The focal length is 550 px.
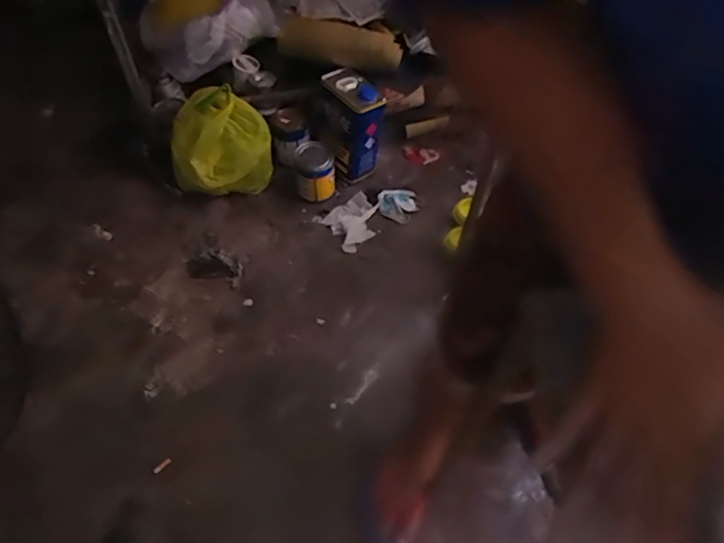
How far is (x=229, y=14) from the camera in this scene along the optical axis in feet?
4.628

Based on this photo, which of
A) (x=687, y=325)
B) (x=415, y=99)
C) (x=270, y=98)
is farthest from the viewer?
(x=415, y=99)

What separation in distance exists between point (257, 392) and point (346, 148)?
25.71 inches

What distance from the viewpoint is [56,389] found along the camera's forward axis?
3.778 ft

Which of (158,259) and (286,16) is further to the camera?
(286,16)

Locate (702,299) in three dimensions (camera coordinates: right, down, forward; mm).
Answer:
(191, 16, 307)

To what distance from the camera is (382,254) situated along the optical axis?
4.524 feet

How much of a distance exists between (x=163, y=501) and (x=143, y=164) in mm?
881

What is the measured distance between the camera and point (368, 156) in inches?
58.67

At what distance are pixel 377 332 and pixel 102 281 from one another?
67.0 cm

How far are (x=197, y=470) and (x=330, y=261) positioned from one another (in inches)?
22.22

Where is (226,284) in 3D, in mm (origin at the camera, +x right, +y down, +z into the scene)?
(-326, 31, 1322)

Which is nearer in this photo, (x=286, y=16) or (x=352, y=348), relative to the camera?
(x=352, y=348)

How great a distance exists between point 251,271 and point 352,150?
40.7 centimetres

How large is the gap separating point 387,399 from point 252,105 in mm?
855

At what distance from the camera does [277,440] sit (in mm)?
1111

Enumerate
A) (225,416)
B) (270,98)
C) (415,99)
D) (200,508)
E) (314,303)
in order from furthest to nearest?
1. (415,99)
2. (270,98)
3. (314,303)
4. (225,416)
5. (200,508)

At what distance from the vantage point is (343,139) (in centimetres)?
139.1

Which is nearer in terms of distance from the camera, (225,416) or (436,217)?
(225,416)

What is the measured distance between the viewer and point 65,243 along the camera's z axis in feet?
4.476

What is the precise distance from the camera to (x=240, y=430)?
1127 mm

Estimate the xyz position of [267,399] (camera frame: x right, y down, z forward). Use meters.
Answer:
(-0.200, 0.271, 1.163)

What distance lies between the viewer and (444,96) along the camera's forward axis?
165.4 cm
